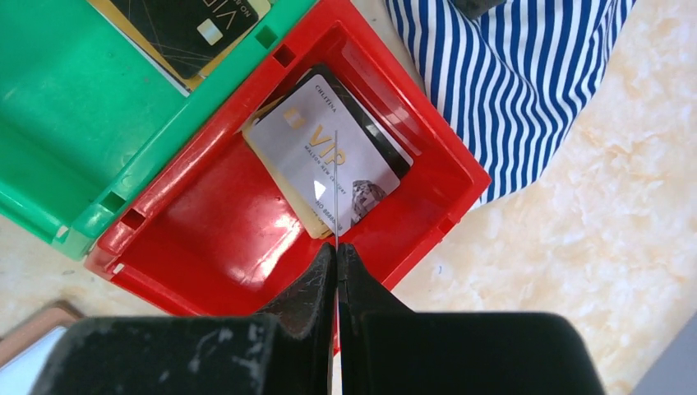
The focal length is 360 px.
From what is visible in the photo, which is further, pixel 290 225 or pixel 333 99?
pixel 290 225

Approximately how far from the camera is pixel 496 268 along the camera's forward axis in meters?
0.30

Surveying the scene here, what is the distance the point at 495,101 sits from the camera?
238 millimetres

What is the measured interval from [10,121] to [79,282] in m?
0.10

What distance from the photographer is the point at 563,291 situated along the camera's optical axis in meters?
0.33

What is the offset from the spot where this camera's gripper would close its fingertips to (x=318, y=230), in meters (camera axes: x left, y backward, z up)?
(0.016, -0.080, 0.001)

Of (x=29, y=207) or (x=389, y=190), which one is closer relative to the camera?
(x=29, y=207)

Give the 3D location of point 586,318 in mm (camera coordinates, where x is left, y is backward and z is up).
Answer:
(-233, -345, -117)

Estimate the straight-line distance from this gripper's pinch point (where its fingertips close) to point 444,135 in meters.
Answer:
0.07

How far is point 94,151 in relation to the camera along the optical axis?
0.652 ft

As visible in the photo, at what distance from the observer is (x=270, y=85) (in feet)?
0.47

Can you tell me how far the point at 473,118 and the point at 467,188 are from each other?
7.4cm

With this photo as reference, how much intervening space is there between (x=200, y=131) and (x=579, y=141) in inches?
11.41

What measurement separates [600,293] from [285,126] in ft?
1.12

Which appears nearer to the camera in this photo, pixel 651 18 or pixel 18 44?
pixel 18 44

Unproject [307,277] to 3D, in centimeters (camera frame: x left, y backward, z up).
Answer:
(1.2, -10.2, -2.2)

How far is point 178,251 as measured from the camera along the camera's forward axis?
0.22 metres

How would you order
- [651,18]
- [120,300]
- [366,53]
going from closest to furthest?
[366,53]
[120,300]
[651,18]

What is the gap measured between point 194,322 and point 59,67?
0.725 ft

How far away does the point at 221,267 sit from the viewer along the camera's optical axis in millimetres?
233

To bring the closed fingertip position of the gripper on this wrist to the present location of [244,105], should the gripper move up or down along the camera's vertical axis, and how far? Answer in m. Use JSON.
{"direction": "up", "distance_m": 0.059}

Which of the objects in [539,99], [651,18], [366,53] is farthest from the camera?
[651,18]

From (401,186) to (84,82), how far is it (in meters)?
0.19

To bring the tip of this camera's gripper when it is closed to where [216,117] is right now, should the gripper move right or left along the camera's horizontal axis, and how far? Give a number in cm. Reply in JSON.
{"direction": "left", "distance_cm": 4.9}

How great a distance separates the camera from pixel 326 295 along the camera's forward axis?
8.9 centimetres

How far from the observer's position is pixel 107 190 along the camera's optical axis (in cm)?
13.8

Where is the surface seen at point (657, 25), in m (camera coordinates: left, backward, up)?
(-0.248, -0.282, 0.139)
